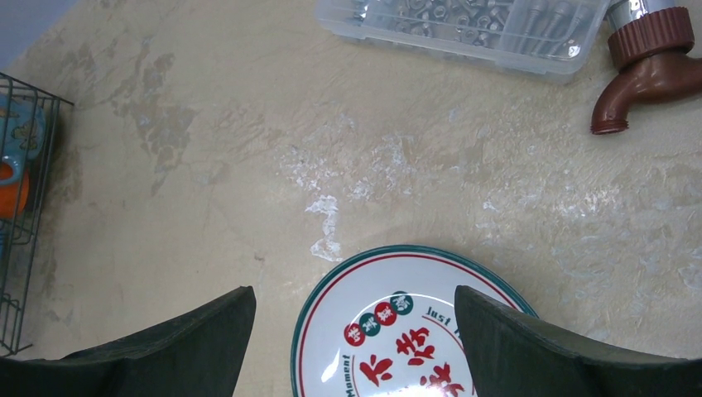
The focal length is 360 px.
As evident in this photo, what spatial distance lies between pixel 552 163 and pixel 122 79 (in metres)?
0.515

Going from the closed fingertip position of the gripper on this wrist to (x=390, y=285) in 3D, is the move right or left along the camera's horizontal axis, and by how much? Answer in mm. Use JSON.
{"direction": "right", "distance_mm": 28}

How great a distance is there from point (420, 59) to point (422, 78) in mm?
16

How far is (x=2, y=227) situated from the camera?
0.521 m

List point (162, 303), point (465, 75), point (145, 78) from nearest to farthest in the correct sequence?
point (465, 75) < point (162, 303) < point (145, 78)

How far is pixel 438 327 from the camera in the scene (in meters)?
0.261

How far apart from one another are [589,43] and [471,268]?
0.153m

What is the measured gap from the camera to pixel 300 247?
332 mm

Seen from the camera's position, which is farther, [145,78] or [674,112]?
[145,78]

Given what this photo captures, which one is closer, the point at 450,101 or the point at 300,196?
the point at 450,101

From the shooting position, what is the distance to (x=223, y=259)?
0.374m

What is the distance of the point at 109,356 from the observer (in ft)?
0.219

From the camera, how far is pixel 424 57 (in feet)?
0.956

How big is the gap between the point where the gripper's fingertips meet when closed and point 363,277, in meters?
0.133

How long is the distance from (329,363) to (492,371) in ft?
0.713

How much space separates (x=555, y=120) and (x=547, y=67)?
0.146ft

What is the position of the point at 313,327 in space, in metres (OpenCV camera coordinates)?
(-0.036, 0.101, 0.292)

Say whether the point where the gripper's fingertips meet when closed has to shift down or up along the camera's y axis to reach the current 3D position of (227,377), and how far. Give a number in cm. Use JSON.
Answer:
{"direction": "down", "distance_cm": 1.9}

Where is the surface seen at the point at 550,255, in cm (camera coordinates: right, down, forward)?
(13.2, 3.6, 24.4)

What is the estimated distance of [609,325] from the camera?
227 mm

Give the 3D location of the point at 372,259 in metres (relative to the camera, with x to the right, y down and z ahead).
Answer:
(0.011, 0.042, 0.270)

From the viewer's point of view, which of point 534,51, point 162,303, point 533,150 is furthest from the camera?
point 162,303

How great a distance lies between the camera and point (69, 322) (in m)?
0.489

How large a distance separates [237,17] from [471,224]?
1.073 feet

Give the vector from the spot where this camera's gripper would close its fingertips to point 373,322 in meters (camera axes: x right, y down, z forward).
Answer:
(0.015, 0.058, 0.137)

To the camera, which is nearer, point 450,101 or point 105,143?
point 450,101

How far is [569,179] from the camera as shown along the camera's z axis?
9.52 inches
